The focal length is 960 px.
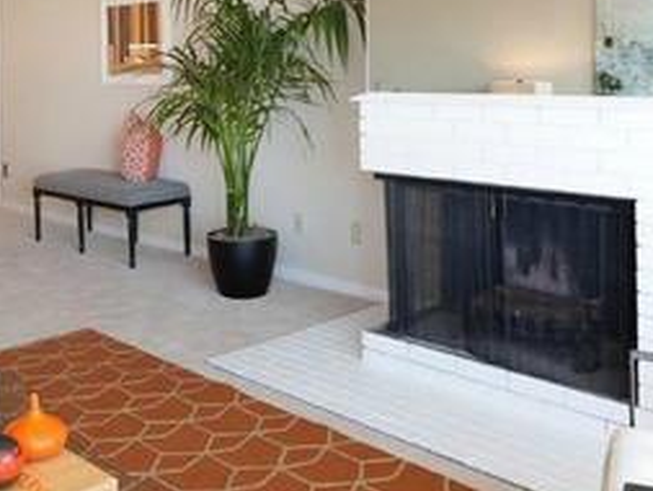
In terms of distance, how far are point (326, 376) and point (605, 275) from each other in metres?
1.16

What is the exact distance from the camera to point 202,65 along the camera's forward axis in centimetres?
531

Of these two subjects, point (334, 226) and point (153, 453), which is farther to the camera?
point (334, 226)

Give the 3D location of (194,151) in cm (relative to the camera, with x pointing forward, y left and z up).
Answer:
(650, 91, 64)

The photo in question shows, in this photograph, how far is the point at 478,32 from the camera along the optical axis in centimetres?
401

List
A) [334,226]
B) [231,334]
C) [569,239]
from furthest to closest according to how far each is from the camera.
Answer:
1. [334,226]
2. [231,334]
3. [569,239]

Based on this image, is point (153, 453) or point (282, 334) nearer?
point (153, 453)

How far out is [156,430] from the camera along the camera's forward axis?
3.40m

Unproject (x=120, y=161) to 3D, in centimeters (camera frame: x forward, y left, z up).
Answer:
(700, 154, 62)

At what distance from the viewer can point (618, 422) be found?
11.6 feet

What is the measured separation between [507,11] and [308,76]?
1.72m

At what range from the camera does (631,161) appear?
11.4 ft

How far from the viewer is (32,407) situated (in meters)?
2.30

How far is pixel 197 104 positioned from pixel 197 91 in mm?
74

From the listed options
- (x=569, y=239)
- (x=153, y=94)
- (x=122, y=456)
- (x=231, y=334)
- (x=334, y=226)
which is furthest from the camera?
(x=153, y=94)

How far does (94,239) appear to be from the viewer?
710 centimetres

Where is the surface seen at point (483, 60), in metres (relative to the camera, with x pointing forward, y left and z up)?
(3.99, -0.61, 0.74)

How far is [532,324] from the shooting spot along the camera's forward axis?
392 cm

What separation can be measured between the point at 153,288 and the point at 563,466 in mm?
2953

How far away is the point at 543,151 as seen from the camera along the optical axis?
3.72 meters

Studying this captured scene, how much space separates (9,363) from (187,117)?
194 centimetres

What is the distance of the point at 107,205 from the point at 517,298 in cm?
323

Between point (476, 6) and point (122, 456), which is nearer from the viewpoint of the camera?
point (122, 456)
